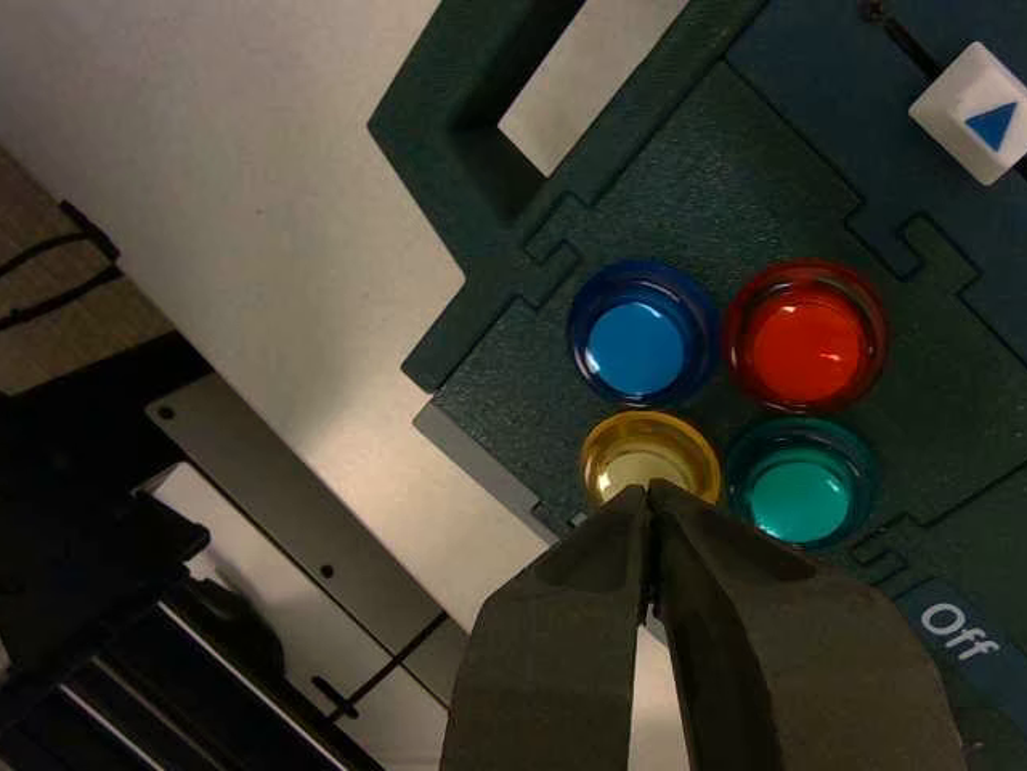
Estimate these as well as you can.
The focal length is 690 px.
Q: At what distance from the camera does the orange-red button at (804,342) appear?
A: 13.3 cm.
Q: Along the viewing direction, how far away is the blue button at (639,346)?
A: 14.2 cm.
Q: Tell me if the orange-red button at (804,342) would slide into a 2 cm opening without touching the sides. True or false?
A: False.
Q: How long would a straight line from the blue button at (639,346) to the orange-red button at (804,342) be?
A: 3.3 cm.
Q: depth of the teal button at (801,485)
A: 14.5 cm.
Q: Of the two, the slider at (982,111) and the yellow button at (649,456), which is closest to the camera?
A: The slider.
